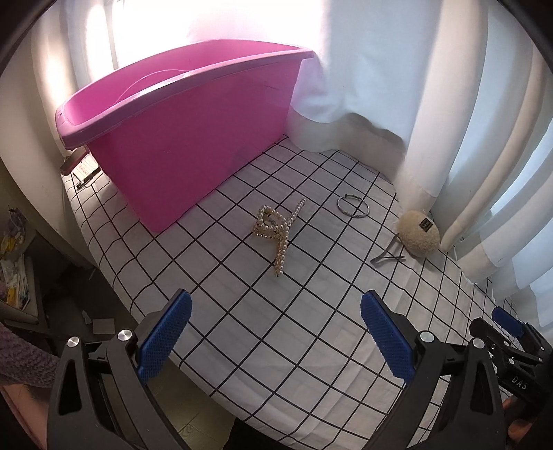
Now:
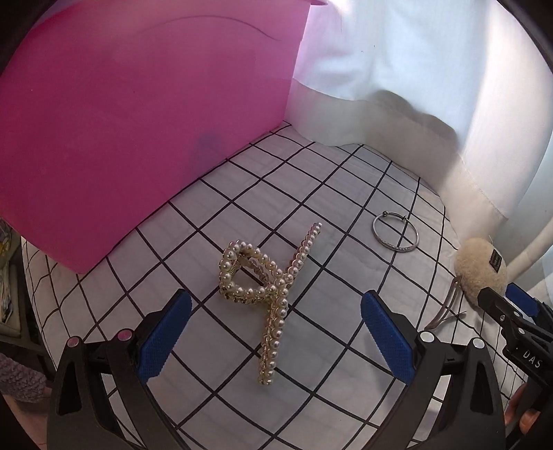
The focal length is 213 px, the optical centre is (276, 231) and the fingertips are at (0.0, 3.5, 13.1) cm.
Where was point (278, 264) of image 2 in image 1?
[285, 218]
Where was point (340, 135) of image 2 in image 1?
[321, 144]
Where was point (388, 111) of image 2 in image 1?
[355, 127]
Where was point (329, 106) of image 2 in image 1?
[313, 127]
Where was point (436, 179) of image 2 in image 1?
[390, 172]
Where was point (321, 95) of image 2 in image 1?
[307, 119]
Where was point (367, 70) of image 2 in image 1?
[338, 103]
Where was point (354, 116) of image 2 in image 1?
[331, 131]
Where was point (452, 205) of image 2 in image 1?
[399, 190]
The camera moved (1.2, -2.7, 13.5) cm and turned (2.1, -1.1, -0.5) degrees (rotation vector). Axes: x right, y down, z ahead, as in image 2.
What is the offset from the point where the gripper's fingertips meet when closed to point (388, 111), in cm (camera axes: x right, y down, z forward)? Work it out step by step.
Match in image 1: (355, 127)
Lens distortion: too large to triangulate
Depth by eye ≈ 21.1 cm
Right of the camera ≈ 14.2 cm
Down from the camera ≈ -15.2 cm
From the fingertips = (right, down, depth) − fingertips = (14.2, -15.2, 21.1) − (0.0, 3.5, 13.1) = (14.2, -18.7, 8.0) cm
Between the fingers? no
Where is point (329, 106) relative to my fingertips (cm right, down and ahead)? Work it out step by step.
Match in image 1: (313, 127)
Lens distortion: too large to triangulate
Depth by eye ≈ 20.7 cm
Right of the camera ≈ 6.0 cm
Down from the camera ≈ -14.2 cm
From the fingertips = (right, down, depth) − fingertips = (6.0, -14.2, 20.7) − (0.0, 3.5, 13.1) = (6.0, -17.7, 7.6) cm
Between the fingers? no
